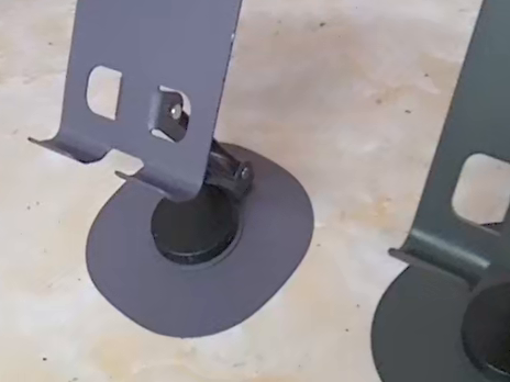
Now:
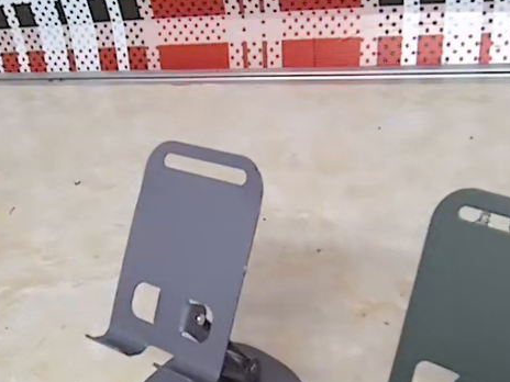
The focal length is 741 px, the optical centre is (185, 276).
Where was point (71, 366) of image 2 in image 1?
[25, 179]
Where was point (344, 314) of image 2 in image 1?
[355, 102]
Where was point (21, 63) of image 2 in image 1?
out of view
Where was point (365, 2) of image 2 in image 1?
out of view
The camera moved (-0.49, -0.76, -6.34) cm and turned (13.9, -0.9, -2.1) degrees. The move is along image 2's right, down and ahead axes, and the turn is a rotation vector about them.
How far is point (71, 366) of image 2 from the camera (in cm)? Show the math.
Match in image 1: (25, 179)
Lens distortion: small, but non-square pixels can throw off triangulation
Depth by eye ≈ 38.3 cm
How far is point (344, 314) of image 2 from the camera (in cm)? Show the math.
Match in image 1: (355, 102)
Lens distortion: small, but non-square pixels can throw off triangulation
Depth by eye ≈ 36.9 cm
